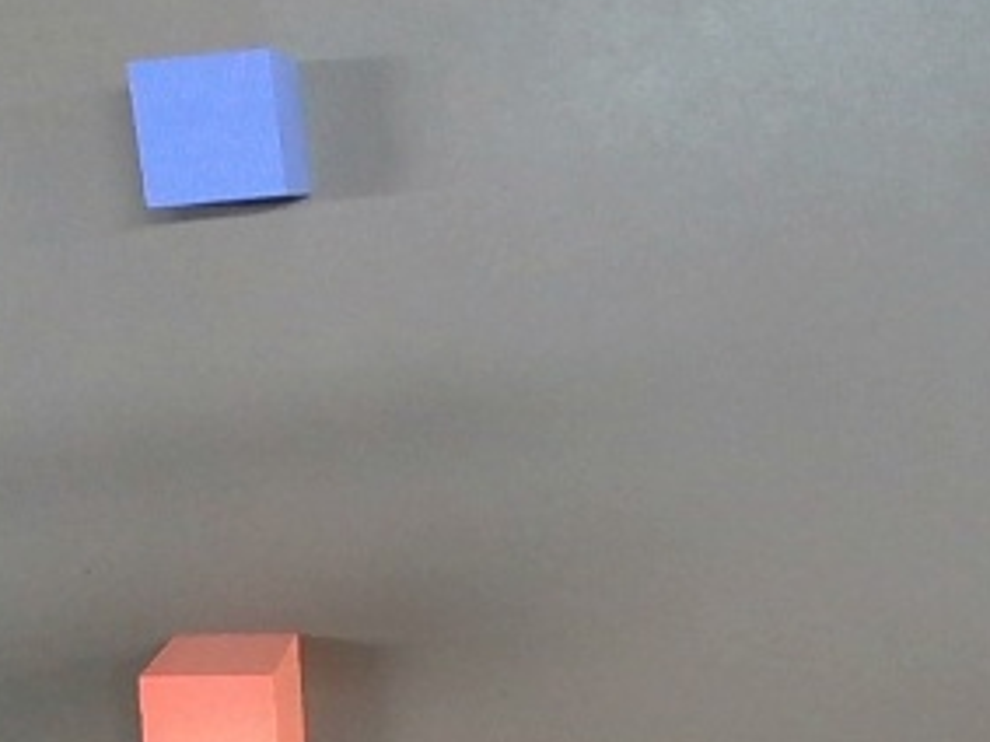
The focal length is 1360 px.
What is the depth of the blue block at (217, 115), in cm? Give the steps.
True size ≈ 6.0 cm
Edges: (211, 53), (225, 199)
Size in pixels = √((225 - 211)² + (199 - 53)²) = 147 px
Depth = focal length × true size / size in pixels = 1360 × 6.0 / 147 = 55.5 cm
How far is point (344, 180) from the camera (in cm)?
62.4
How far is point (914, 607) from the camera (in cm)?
65.2
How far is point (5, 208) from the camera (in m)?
0.632
